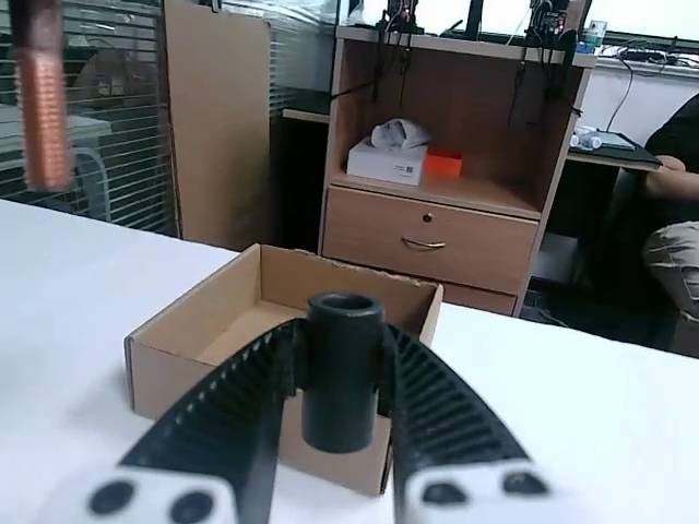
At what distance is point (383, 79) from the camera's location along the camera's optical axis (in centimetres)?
134.9

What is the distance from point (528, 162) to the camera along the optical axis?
1333mm

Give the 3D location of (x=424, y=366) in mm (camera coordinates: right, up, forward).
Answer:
(15, -24, 111)

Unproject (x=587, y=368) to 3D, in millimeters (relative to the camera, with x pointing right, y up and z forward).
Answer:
(175, -82, 380)

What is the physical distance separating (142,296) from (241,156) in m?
1.07

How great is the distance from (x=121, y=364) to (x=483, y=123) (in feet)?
3.95

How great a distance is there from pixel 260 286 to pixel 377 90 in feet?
3.51

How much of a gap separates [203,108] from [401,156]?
1.620 feet

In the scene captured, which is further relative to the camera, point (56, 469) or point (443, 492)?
point (56, 469)

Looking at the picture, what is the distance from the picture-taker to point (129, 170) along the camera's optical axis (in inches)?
43.44

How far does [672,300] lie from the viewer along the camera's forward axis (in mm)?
1235

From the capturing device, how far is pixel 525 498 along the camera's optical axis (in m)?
0.07

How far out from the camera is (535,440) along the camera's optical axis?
30.3 centimetres

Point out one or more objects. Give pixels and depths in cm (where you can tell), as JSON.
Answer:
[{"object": "cardboard box", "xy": [179, 354]}, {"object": "sleeve", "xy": [344, 370], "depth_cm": 12.4}]

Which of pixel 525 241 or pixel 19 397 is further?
pixel 525 241

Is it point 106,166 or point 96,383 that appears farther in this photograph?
point 106,166

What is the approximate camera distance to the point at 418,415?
0.10 metres

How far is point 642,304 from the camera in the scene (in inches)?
63.19
